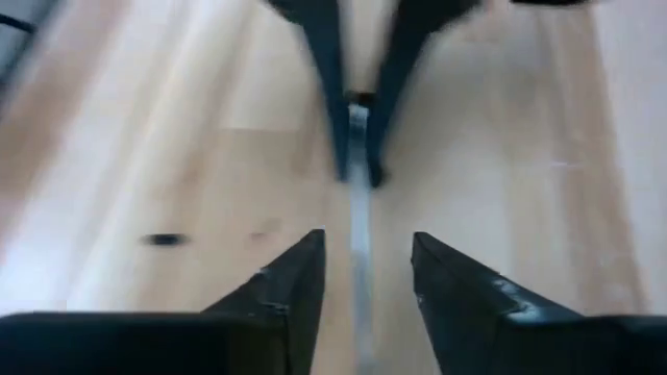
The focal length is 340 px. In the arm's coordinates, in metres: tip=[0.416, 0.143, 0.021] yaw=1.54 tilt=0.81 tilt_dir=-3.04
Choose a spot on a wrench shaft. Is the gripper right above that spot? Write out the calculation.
Wrench shaft: at (359, 225)
Going straight down, the gripper lands at: (371, 264)
Offset right in the image ~ -0.004 m
Offset up in the image ~ 0.015 m
Image right, in the arm's axes = (cos(yaw), sin(yaw)) = (cos(1.54), sin(1.54)) = (0.031, 1.000)
Image up, in the arm's axes = (-sin(yaw), cos(yaw)) = (-1.000, 0.031)
Move = offset right * image right + offset up * image up = -0.004 * (0.031, 1.000) + 0.015 * (-1.000, 0.031) = (-0.015, -0.004) m
New position = tip + move = (0.416, 0.143) + (-0.015, -0.004) = (0.401, 0.139) m
Distance to move = sqrt((-0.015)**2 + (-0.004)**2) = 0.016 m
Lined up (within 0.02 m)? 0.016 < 0.02, so yes
